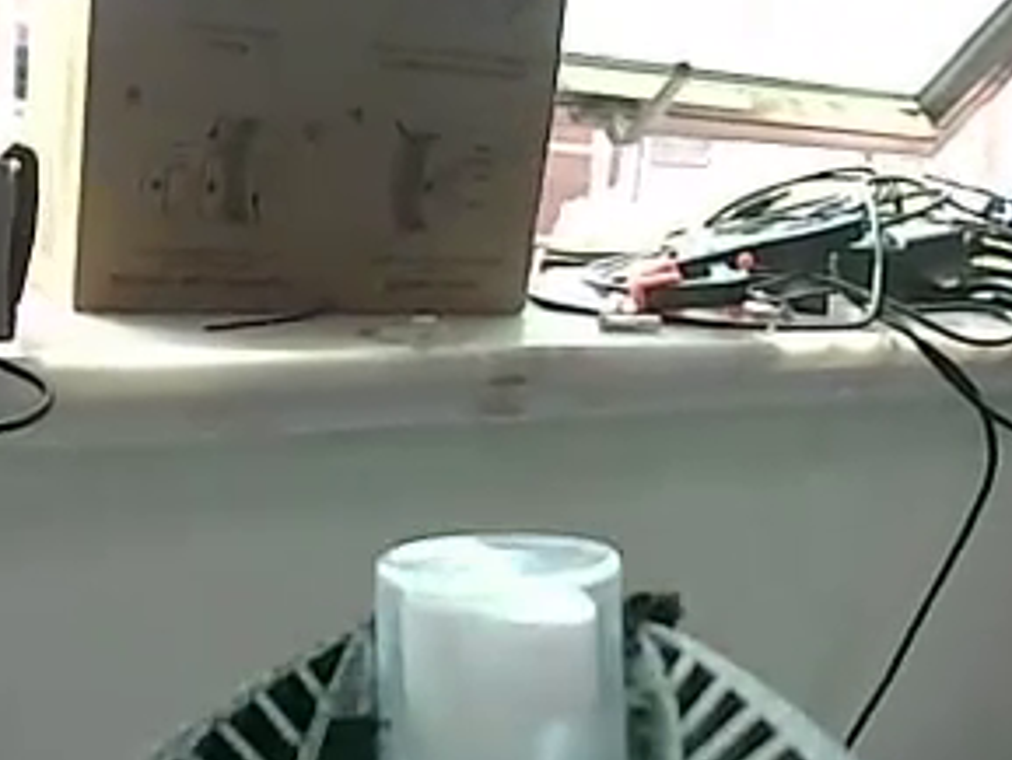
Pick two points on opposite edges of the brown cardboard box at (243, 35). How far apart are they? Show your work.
Actual size ~ 18.5 cm
Edge pixels: (39, 8), (553, 76)
Size in pixels = sqrt((553 - 39)**2 + (76 - 8)**2) = 518 px
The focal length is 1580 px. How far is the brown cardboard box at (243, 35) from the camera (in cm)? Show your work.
Depth = focal length * actual size / size in pixels = 1580 * 18.5 / 518 = 56.4 cm
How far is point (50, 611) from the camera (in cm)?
49.3
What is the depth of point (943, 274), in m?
0.73
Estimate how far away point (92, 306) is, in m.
0.52
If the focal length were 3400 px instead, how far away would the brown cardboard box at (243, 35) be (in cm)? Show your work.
Depth = focal length * actual size / size in pixels = 3400 * 18.5 / 518 = 121.4 cm
